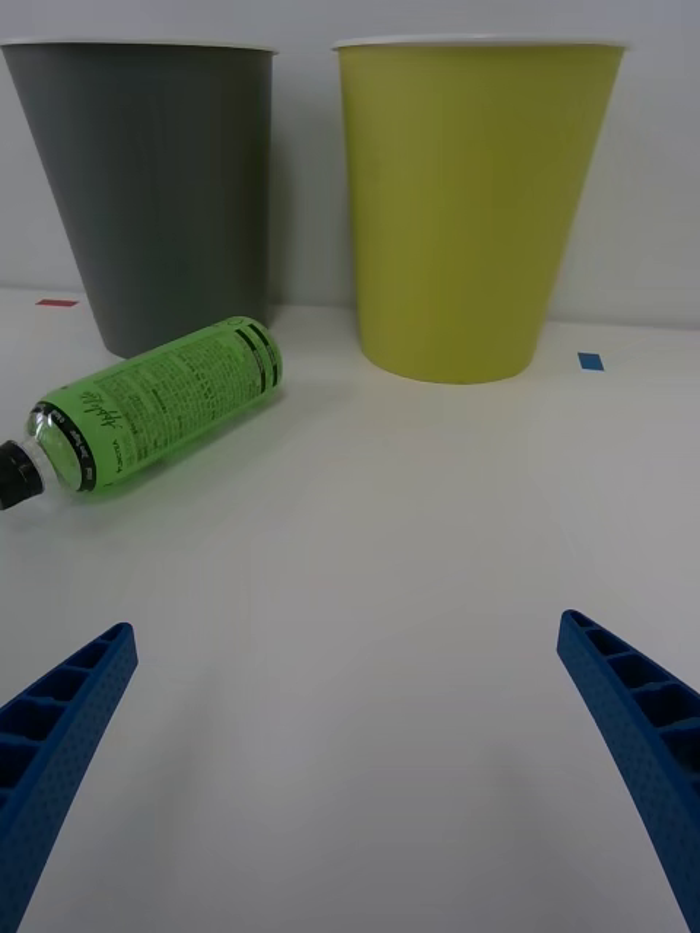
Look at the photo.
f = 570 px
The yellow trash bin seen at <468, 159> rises 0.22 m from the table.
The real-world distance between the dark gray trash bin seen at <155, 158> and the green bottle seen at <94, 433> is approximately 0.22 m.
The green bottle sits 0.31 m from the camera.
